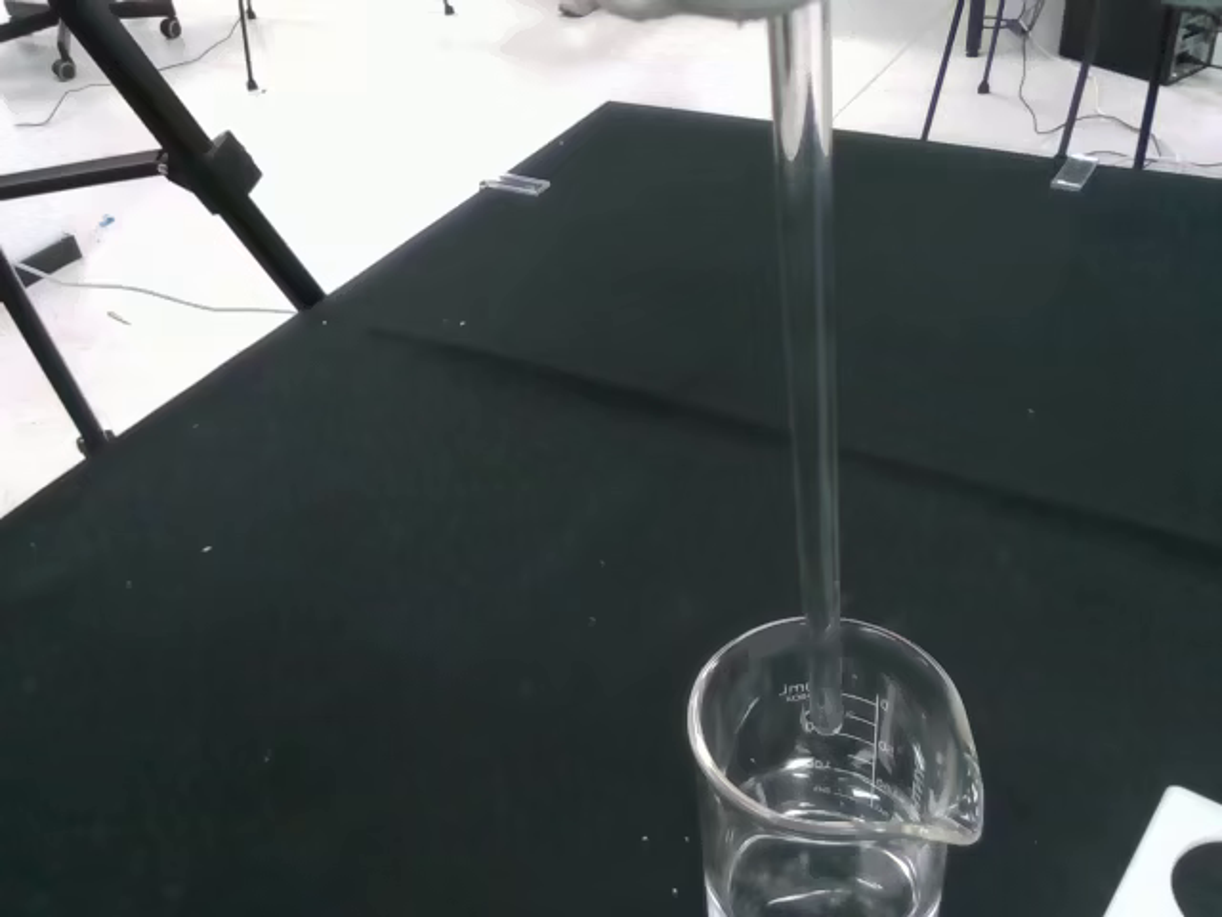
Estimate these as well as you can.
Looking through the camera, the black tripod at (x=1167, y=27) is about 2275 mm away.
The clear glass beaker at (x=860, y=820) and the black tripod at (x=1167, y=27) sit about 2375 mm from each other.
